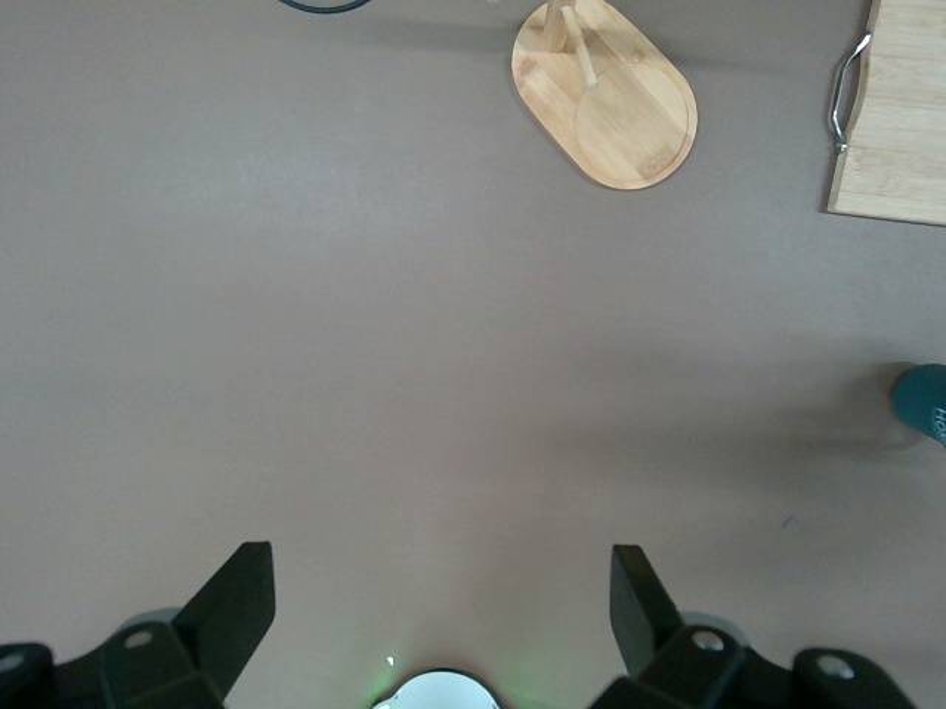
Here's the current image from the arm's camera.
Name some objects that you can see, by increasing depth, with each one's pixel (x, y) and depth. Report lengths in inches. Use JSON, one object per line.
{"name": "wooden tray", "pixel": [893, 164], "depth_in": 23.3}
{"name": "wooden oval stand", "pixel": [609, 98], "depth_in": 23.5}

